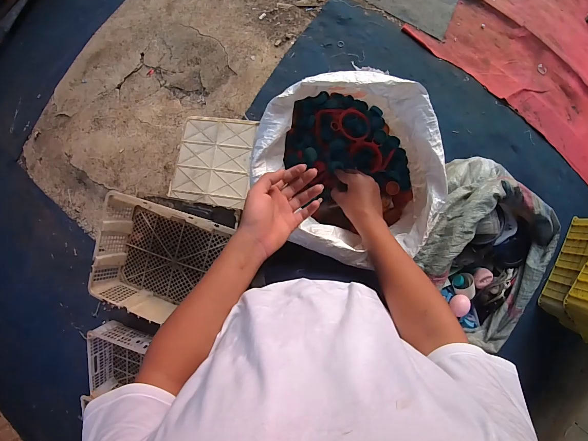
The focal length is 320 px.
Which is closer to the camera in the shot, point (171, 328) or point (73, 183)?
point (171, 328)

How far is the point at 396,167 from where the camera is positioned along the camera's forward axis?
0.699m

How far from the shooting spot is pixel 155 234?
1.033 m

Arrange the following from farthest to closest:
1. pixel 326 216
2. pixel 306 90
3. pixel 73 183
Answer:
pixel 73 183
pixel 326 216
pixel 306 90

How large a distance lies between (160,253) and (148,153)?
0.703 metres

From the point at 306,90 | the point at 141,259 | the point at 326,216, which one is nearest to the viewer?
the point at 306,90

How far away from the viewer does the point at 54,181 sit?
150.0 centimetres

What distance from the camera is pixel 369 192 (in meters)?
0.566

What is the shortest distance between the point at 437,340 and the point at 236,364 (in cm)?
26.2

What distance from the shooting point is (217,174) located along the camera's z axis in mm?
1161

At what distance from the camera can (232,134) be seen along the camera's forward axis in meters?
1.171

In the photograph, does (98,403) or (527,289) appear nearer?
(98,403)

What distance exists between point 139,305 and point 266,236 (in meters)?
0.686

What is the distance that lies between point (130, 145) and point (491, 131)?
6.474 ft

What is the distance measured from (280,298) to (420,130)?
1.232 ft

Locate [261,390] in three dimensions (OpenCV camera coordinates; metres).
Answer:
(-0.026, 0.136, 0.225)

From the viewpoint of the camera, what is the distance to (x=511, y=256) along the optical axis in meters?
0.779

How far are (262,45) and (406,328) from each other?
1.544 m

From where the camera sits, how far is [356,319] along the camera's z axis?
331 millimetres

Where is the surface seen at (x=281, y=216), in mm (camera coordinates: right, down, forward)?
(-20, -6, 491)

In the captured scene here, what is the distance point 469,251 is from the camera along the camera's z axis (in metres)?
0.768

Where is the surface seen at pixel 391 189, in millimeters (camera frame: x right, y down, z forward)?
(220, -72, 691)

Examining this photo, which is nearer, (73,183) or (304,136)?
(304,136)
